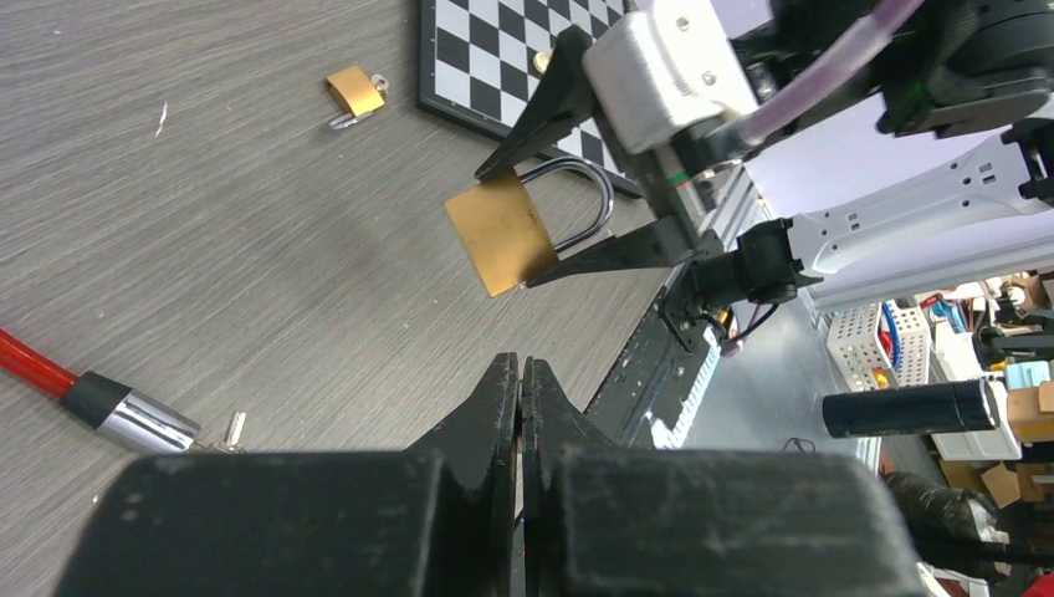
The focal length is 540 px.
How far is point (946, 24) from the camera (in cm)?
21.9
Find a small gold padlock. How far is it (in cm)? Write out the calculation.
Pixel: (357, 90)
Edge pixels: (343, 69), (364, 118)
Size in pixels = sqrt((364 - 343)**2 + (118 - 69)**2) = 53 px
True size ~ 4.1 cm
Depth = focal length * true size / size in pixels = 540 * 4.1 / 53 = 41.8 cm
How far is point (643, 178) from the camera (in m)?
0.265
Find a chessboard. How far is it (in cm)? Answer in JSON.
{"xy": [485, 36], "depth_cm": 51.5}
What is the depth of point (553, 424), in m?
0.093
